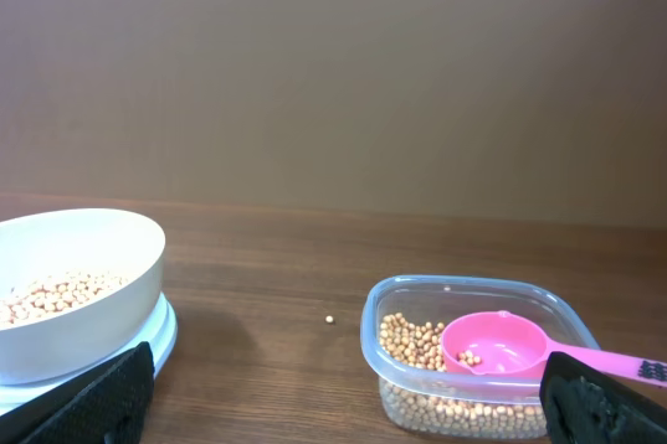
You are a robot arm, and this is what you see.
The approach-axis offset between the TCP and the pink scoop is 0.175 m.
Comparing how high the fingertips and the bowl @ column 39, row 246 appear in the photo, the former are lower.
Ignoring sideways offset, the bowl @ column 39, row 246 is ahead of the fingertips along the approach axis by 0.234 m.
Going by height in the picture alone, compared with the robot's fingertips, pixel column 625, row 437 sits lower.
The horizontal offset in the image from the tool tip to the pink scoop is 0.119 m right.
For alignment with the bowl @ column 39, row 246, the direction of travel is left.
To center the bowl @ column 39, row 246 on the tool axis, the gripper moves 0.272 m left and 0.092 m down.
